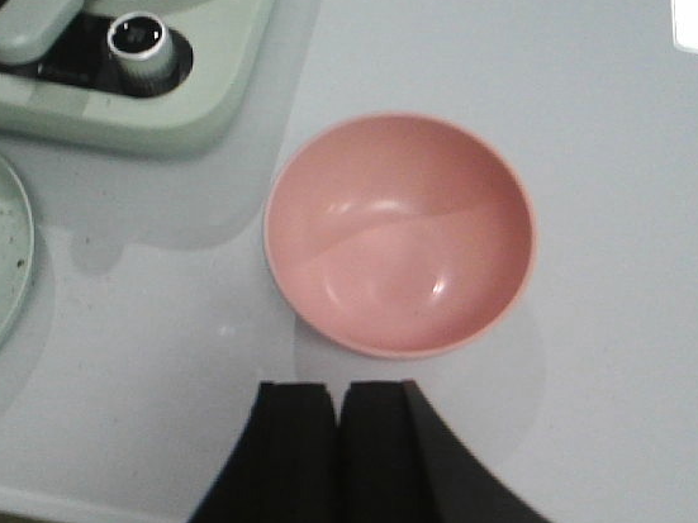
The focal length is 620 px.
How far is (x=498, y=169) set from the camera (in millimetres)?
350

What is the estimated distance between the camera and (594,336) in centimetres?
35.4

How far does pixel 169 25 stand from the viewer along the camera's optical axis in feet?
1.186

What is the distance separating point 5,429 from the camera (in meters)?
0.324

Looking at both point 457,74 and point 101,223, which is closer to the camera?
point 101,223

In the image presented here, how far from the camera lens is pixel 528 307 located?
0.361 meters

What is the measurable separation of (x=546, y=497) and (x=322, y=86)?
0.284 meters

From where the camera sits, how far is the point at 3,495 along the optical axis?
1.020ft

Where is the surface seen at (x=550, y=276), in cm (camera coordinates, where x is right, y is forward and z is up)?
(11.7, 36.9, -0.9)

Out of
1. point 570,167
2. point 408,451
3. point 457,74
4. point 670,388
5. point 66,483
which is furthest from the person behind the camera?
point 457,74

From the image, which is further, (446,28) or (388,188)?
(446,28)

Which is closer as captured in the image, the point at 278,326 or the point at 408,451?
the point at 408,451

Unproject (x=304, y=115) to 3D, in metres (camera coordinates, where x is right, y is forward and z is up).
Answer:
(-0.029, 0.413, 0.097)

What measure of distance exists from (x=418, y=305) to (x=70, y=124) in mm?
218

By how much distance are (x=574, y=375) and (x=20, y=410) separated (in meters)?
0.297

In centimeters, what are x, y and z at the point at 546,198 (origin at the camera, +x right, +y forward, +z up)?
(12.2, 39.1, 3.9)

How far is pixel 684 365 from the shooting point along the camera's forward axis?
349mm

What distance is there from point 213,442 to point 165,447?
0.025m

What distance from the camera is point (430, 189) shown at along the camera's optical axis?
0.376 metres

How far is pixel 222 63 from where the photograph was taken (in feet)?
1.157

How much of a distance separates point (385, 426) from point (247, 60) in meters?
0.312

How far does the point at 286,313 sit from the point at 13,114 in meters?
0.189

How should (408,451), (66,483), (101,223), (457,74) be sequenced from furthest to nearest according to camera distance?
1. (457,74)
2. (101,223)
3. (66,483)
4. (408,451)
